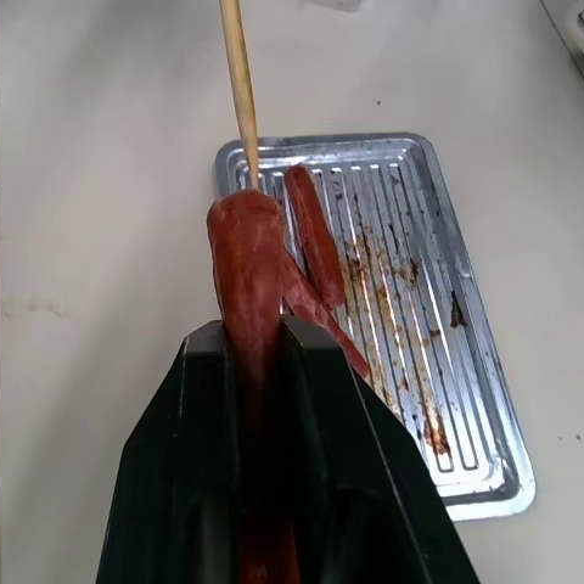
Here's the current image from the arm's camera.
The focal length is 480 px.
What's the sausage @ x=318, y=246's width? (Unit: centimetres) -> Approx. 1.7 centimetres.
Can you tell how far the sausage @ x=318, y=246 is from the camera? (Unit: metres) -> Approx. 0.269 metres.
